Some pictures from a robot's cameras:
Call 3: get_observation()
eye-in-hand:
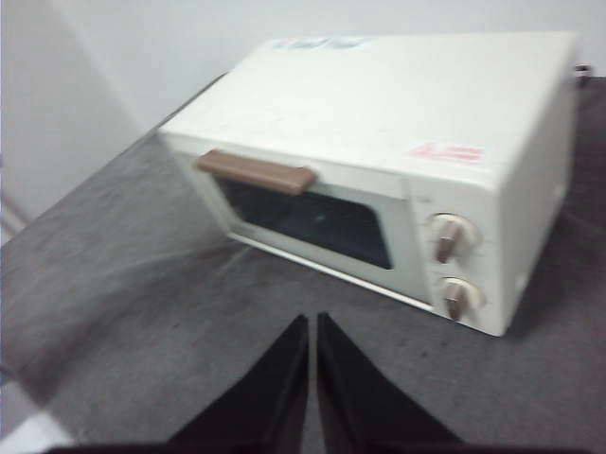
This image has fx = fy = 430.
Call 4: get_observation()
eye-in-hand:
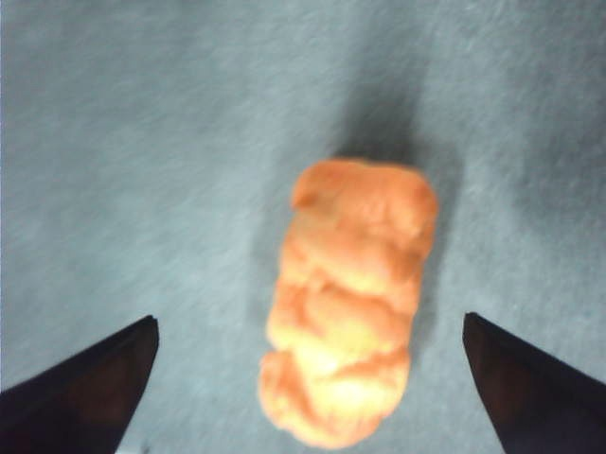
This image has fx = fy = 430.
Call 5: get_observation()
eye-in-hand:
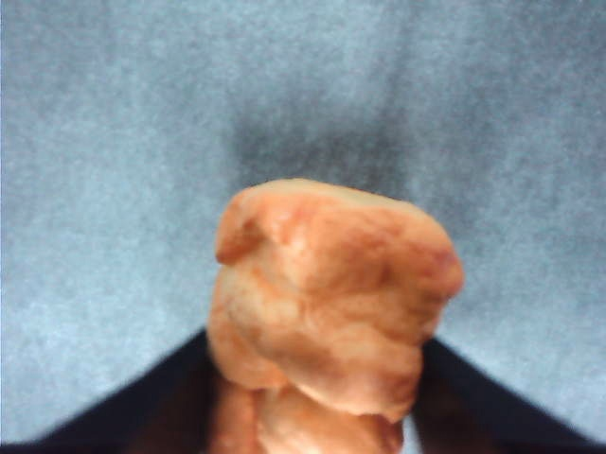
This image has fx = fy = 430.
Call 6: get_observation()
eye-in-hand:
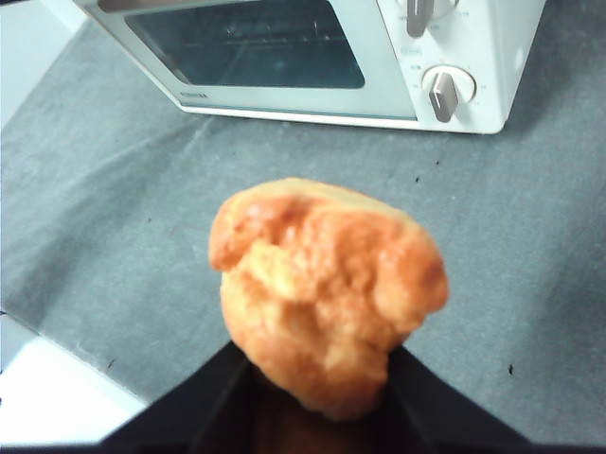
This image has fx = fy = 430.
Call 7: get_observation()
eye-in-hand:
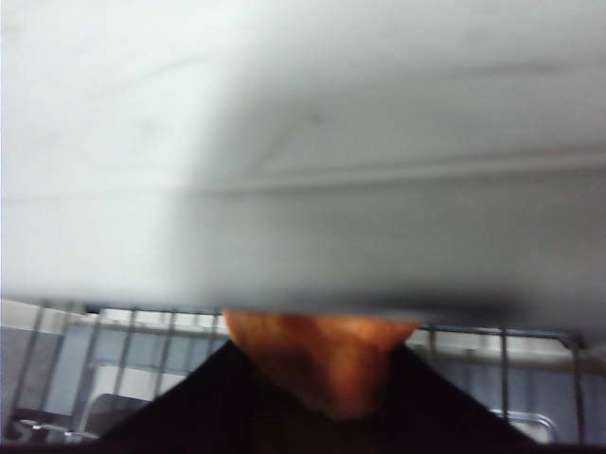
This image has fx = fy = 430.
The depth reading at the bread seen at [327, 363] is 5.9 centimetres.
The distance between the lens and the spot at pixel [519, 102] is 5.1 centimetres.
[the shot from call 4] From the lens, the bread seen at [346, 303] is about 15.6 centimetres away.
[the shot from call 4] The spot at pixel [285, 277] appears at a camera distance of 17.2 centimetres.
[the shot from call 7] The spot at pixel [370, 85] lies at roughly 5.4 centimetres from the camera.
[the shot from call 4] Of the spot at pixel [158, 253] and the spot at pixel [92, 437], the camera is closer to the spot at pixel [92, 437].
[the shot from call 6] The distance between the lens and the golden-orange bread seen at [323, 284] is 8.0 centimetres.
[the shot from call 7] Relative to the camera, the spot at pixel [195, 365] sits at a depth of 23.6 centimetres.
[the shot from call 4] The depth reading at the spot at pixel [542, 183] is 17.0 centimetres.
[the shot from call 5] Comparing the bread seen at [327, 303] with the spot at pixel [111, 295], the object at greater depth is the spot at pixel [111, 295].
